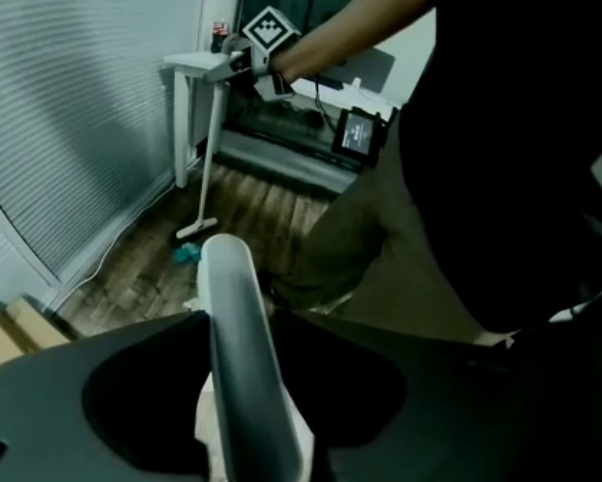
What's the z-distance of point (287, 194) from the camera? 1469 mm
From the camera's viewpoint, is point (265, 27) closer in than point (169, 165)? Yes
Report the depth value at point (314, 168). 1716 mm
